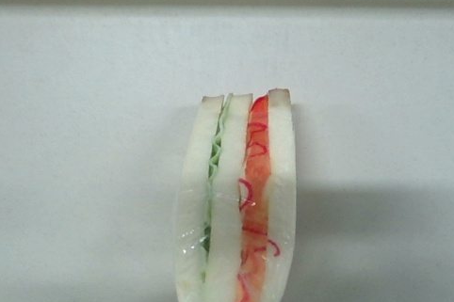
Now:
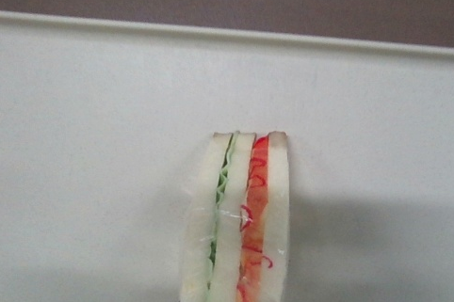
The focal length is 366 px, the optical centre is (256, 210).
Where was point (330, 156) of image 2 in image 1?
[308, 123]
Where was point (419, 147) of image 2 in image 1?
[404, 105]
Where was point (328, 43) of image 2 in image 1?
out of view
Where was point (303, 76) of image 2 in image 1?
[272, 36]
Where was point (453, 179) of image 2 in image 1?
[443, 138]
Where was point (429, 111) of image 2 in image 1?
[412, 65]
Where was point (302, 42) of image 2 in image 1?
out of view
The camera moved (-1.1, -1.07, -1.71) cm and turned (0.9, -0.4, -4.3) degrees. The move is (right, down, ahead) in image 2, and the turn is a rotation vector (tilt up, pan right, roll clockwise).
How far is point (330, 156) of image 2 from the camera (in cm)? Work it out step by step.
Match in image 1: (308, 123)
Lens distortion: small
Corrected for the turn = (308, 123) rotated by (-0.9, 0.4, 4.3) degrees = (317, 133)
Disparity in y = 133 - 156 = -23 px
Pixels from centre = 133 - 210 = -77 px
Depth = (focal length * move down - pixels from centre * move ahead) / disparity = (366 * (-1.07) - (-77) * (-1.71)) / (-23) = (-391.62 - 131.67) / (-23) = -523.29 / (-23) = 22.8 cm
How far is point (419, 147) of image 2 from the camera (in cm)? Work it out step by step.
Match in image 1: (404, 105)
Lens distortion: small
Corrected for the turn = (404, 105) rotated by (-0.9, 0.4, 4.3) degrees = (414, 122)
Disparity in y = 122 - 147 = -25 px
Pixels from centre = 122 - 210 = -88 px
Depth = (focal length * move down - pixels from centre * move ahead) / disparity = (366 * (-1.07) - (-88) * (-1.71)) / (-25) = (-391.62 - 150.48) / (-25) = -542.1 / (-25) = 21.7 cm
